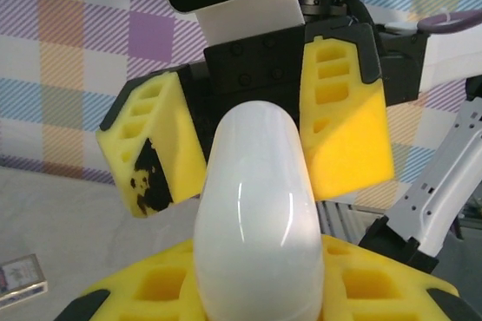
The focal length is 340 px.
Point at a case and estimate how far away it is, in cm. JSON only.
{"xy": [255, 211], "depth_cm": 5.5}
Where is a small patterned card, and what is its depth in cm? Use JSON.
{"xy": [12, 277], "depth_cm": 42.2}
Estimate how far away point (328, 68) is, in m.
0.118
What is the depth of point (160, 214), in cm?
62.1
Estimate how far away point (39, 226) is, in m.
0.540
